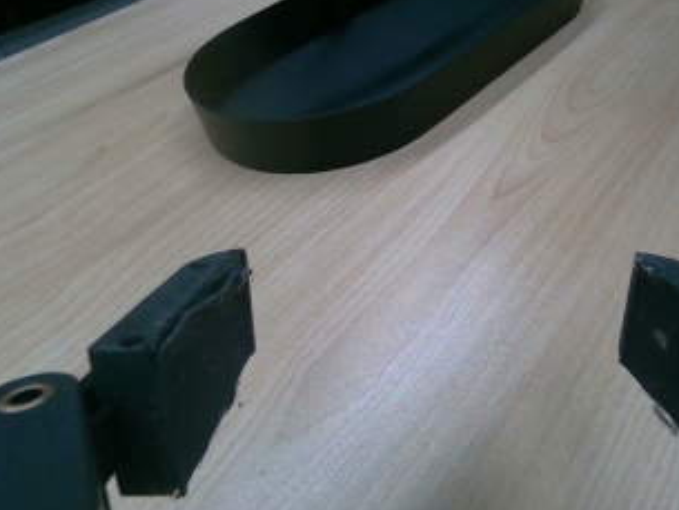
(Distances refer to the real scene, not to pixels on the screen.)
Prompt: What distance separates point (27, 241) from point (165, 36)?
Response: 0.243 m.

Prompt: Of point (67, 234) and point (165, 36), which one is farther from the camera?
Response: Point (165, 36).

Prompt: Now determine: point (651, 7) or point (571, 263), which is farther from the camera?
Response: Point (651, 7).

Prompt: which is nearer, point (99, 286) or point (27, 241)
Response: Point (99, 286).

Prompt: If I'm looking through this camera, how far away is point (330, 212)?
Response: 0.217 m.

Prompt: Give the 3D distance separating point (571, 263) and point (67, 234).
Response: 0.229 m.

